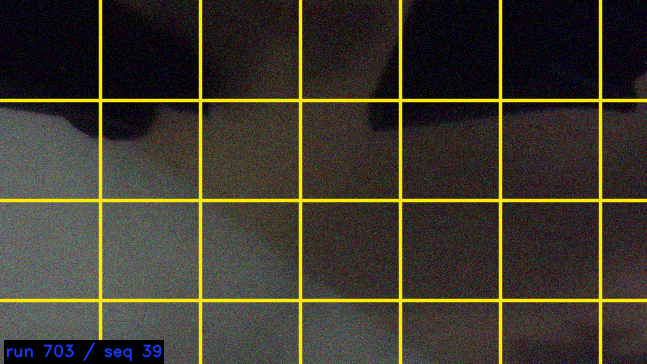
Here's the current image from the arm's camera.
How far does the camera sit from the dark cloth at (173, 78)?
Looks like 28.0 centimetres.
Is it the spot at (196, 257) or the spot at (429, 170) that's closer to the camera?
the spot at (429, 170)
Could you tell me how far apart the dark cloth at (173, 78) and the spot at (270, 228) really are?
They're about 30.1 centimetres apart.
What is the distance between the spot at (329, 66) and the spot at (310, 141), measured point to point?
Looks like 9.3 centimetres.
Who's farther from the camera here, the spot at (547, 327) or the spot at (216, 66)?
The spot at (547, 327), by depth.
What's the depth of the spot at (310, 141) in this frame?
It's roughly 32.4 centimetres from the lens.
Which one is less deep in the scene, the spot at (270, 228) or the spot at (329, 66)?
The closer one is the spot at (329, 66).
